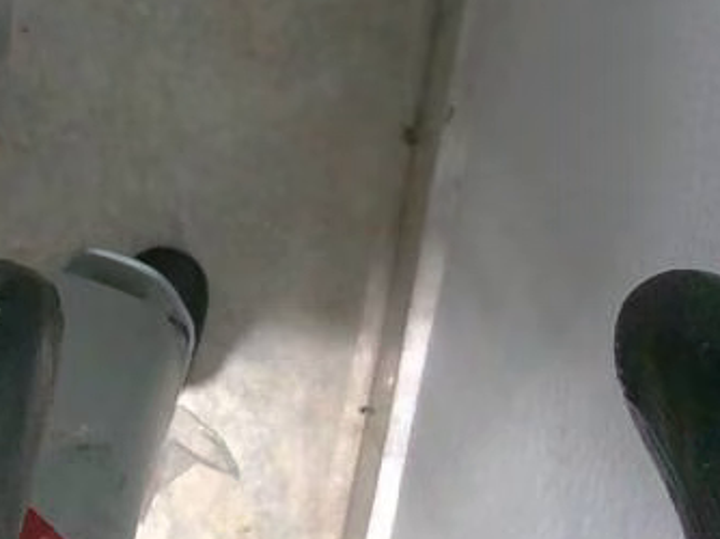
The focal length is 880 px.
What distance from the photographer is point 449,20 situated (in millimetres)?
556

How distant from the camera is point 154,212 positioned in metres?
0.59

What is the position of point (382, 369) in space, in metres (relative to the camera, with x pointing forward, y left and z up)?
(0.599, -0.013, -0.067)

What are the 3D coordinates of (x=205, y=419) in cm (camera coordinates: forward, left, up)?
(62.1, 11.2, -10.7)

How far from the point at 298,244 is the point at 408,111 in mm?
120

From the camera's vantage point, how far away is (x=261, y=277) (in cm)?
61.0

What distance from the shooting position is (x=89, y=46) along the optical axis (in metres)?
0.58

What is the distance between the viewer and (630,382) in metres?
0.11

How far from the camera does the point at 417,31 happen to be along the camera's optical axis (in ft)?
1.97

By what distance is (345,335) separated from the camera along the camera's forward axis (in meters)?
0.62

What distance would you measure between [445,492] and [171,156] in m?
0.29

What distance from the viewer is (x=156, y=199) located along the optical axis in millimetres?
594

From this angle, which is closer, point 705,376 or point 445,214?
point 705,376

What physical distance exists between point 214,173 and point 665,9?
354mm

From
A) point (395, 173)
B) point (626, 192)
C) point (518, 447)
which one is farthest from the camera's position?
point (395, 173)

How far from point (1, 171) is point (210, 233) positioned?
152 millimetres

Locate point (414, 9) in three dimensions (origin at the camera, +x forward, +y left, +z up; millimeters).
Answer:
(599, -36, 178)

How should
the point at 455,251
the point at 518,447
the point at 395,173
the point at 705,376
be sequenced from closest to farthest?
the point at 705,376 → the point at 518,447 → the point at 455,251 → the point at 395,173

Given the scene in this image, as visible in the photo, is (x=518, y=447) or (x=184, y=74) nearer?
(x=518, y=447)

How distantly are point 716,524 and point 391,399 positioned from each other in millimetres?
475

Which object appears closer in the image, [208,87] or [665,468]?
[665,468]

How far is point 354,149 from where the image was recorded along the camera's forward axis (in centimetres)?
60.6
